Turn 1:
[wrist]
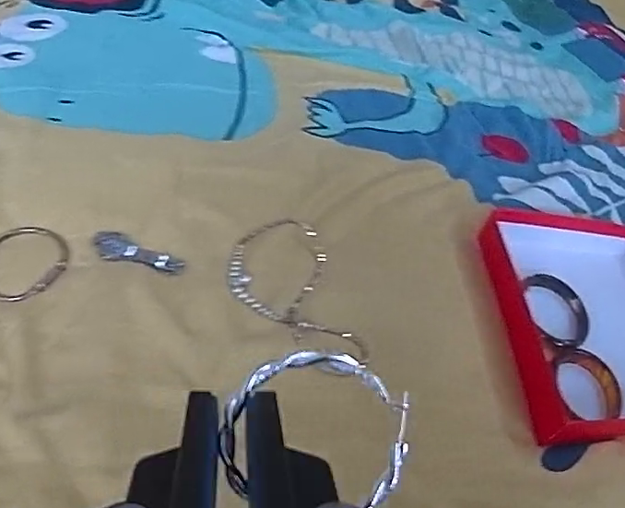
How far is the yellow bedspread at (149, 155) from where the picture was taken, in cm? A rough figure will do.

Roughly 47 centimeters

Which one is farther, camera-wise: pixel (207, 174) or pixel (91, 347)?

Pixel (207, 174)

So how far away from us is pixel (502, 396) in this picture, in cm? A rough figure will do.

Roughly 39 centimeters

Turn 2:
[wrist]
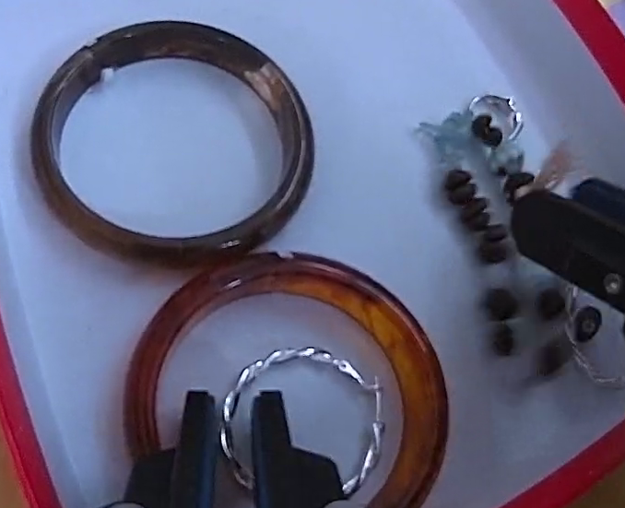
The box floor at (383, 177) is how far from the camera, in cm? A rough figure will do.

Roughly 16 centimeters

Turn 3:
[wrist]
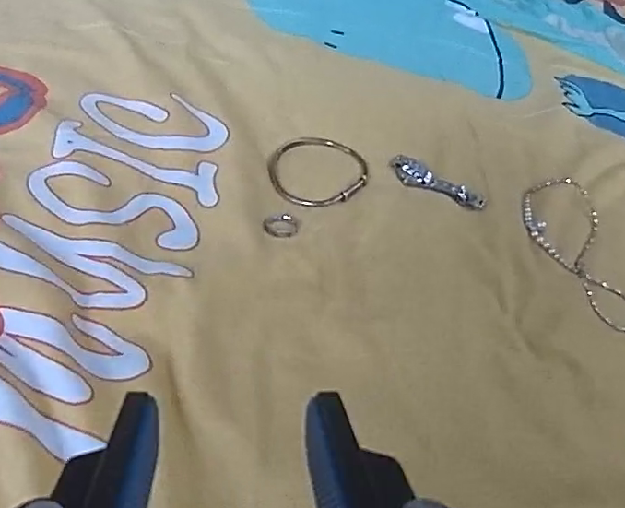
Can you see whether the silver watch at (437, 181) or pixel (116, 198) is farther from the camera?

The silver watch at (437, 181)

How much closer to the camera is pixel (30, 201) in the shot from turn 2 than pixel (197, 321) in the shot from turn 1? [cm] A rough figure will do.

24 centimeters

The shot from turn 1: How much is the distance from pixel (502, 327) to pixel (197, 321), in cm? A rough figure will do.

Roughly 24 centimeters

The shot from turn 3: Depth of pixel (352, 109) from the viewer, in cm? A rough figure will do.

Roughly 44 centimeters

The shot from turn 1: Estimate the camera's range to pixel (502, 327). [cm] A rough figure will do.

Roughly 43 centimeters

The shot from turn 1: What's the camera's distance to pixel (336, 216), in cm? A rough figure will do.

Roughly 47 centimeters

